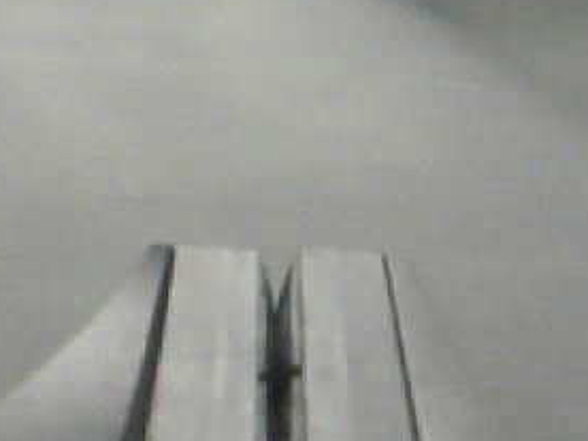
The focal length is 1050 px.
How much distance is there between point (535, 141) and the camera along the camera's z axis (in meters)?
0.53

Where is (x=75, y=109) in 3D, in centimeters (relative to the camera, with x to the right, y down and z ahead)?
(-10.3, -5.2, 49.2)

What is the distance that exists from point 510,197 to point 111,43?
9.37 inches

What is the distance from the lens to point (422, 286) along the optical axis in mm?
394

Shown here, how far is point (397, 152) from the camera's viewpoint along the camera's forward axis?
19.50 inches

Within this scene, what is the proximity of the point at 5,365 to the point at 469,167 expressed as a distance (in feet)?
0.81

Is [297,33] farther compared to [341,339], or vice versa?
[297,33]

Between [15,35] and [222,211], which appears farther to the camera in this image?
[15,35]

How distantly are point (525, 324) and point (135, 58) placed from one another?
272 millimetres

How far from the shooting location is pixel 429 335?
0.320 ft

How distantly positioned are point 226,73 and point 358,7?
16.3 cm

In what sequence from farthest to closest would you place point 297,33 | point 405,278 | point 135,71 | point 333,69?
point 297,33
point 333,69
point 135,71
point 405,278

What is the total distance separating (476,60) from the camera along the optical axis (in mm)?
622

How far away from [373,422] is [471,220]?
36.8 cm

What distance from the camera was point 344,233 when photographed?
421 millimetres

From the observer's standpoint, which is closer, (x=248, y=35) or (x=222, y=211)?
(x=222, y=211)

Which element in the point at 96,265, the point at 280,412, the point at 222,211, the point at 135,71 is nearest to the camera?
the point at 280,412

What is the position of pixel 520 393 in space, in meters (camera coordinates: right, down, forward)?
(0.072, 0.054, 0.348)

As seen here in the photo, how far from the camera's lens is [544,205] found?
466mm

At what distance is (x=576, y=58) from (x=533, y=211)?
22.0 centimetres

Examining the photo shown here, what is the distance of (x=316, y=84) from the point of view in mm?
557

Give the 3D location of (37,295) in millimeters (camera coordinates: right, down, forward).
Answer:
(-86, 25, 356)

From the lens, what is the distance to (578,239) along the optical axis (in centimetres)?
44.2
